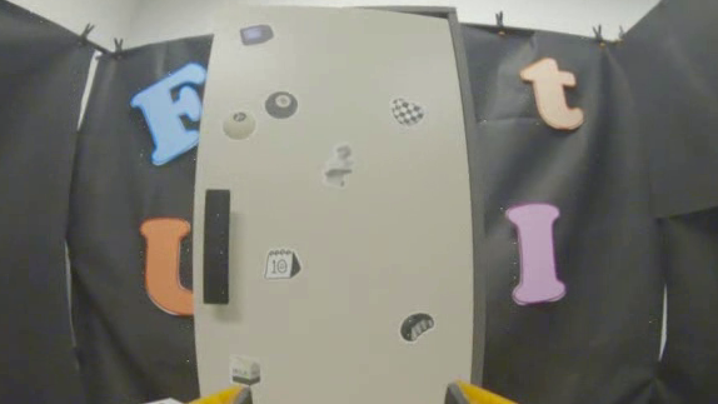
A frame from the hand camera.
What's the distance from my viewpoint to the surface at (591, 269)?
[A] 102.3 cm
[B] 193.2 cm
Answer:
A
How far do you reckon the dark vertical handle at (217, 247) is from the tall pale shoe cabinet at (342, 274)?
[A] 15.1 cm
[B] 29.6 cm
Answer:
A
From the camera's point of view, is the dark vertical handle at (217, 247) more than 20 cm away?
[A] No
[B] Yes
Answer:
B
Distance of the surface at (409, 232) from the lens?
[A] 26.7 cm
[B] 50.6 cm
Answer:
B
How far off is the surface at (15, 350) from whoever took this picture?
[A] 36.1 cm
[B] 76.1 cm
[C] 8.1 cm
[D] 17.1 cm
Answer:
B
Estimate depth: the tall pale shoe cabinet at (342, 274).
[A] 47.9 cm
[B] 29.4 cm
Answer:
A
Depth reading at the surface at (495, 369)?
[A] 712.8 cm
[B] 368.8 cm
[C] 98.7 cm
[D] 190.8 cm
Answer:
C
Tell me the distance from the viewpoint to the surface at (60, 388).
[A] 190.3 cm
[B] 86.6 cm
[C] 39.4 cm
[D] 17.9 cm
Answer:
B
